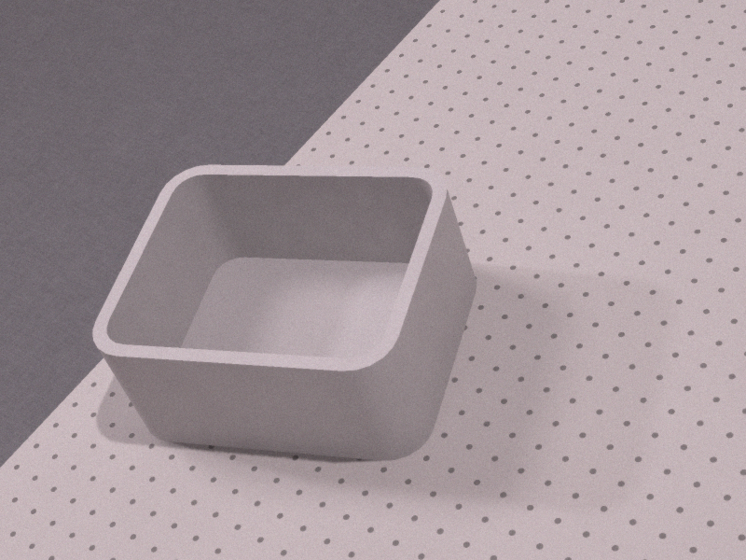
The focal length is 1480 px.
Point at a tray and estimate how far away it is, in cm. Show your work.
Pixel: (296, 298)
Edges: (112, 288), (466, 320)
Size in the image = √((466 − 112)² + (320 − 288)²) = 355 px
True size ≈ 11.0 cm
Depth = focal length × true size ÷ size in the image = 1480 × 11.0 ÷ 355 = 45.9 cm
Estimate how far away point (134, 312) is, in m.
0.461
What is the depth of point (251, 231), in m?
0.498
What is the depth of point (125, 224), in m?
1.685
